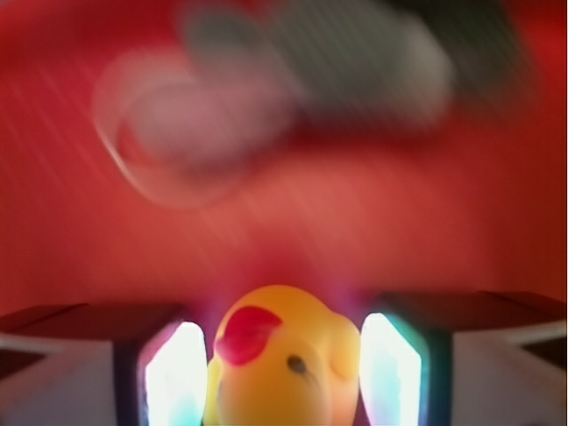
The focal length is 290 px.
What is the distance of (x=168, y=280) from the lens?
7.3 cm

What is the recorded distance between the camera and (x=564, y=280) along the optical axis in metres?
0.070

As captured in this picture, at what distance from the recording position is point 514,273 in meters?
0.071
